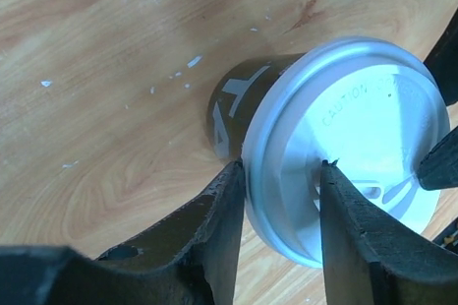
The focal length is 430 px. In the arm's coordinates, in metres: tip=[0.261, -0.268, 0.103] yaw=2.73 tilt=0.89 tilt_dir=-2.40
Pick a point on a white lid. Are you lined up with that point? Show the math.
White lid: at (352, 109)
Where the gripper would land if lowered vertically: (281, 171)
Gap right in the picture ≈ 0.020 m
Gap up in the picture ≈ 0.022 m
Picture right, in the arm's axes = (cos(yaw), sin(yaw)) = (cos(2.73), sin(2.73)) = (-0.916, 0.400)
Picture up, in the arm's axes = (-sin(yaw), cos(yaw)) = (-0.400, -0.916)
Move = gap right × picture right + gap up × picture up = 0.020 × (-0.916, 0.400) + 0.022 × (-0.400, -0.916) = (-0.027, -0.012) m
Goal = tip + move = (0.261, -0.268) + (-0.027, -0.012) = (0.234, -0.280) m
Length of the move = √((-0.027)² + (-0.012)²) = 0.030 m
Lined up (within 0.02 m)? 0.030 ≥ 0.02, so no
